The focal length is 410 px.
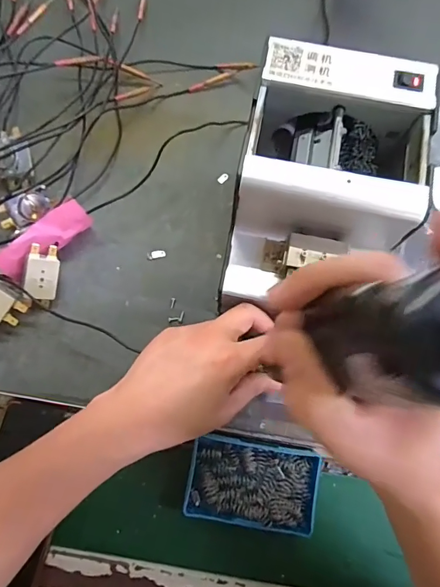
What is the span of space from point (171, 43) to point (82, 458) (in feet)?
1.962

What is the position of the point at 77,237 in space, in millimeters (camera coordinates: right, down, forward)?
(-140, -55, 404)

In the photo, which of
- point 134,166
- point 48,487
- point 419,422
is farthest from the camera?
point 134,166

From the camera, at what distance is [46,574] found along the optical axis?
0.361 meters

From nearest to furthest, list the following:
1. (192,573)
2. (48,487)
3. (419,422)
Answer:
(419,422) → (48,487) → (192,573)

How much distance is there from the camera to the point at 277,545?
1.235 feet

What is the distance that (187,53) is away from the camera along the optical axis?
2.055 feet

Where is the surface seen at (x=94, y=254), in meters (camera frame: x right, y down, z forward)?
(-0.124, -0.039, 0.406)

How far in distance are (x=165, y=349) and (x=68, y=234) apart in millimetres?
162

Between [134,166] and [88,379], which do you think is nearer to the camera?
[88,379]

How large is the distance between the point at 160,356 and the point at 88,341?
0.394ft

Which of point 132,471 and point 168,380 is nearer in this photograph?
point 168,380

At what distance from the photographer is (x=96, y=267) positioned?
40.4 centimetres

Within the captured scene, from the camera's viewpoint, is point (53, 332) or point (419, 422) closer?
point (419, 422)

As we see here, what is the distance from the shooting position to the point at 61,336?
38.4 cm

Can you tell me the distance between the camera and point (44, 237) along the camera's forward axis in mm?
369

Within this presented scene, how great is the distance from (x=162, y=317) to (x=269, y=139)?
187mm

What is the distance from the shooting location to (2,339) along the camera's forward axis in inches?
15.11

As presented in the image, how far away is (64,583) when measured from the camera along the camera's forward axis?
36.4cm

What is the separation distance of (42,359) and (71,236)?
11.7cm

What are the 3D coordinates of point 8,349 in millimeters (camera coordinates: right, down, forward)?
(-196, 52, 380)

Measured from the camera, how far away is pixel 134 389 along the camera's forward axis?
0.930ft

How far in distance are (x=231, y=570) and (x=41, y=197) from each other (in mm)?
385
